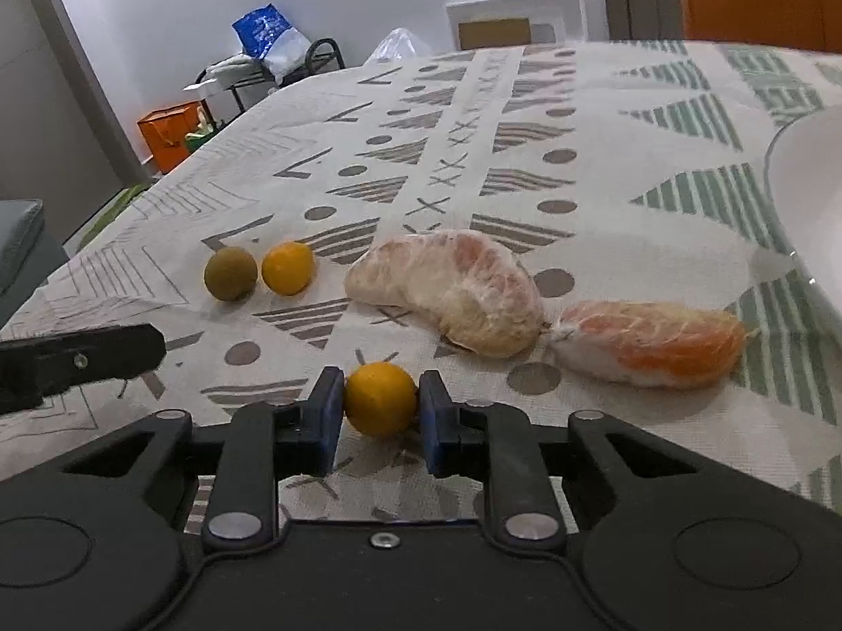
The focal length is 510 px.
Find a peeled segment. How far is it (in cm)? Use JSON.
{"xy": [462, 280], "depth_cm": 19.2}
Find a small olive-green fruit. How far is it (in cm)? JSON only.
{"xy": [232, 268], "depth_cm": 24.1}
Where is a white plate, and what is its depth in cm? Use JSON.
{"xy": [816, 179], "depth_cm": 15.9}
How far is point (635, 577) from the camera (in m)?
0.043
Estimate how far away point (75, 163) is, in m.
2.320
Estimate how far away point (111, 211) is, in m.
2.396
